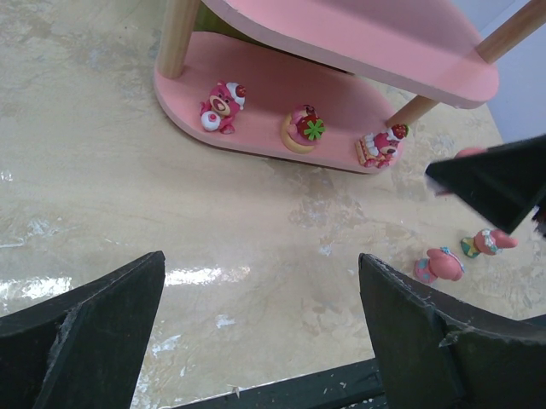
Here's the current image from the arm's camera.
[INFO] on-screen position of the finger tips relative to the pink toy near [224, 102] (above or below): below
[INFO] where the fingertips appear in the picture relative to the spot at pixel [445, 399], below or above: above
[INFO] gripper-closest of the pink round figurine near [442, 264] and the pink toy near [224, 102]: the pink toy
